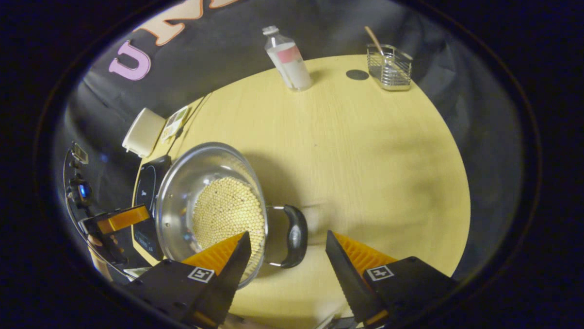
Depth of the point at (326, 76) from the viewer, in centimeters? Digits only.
32.2
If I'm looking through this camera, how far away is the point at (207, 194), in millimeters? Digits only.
291
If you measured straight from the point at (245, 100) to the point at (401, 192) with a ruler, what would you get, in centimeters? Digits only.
42.7
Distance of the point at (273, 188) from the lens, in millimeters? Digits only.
252
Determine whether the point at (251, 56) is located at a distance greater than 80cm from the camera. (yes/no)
No
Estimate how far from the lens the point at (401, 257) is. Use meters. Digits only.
0.142
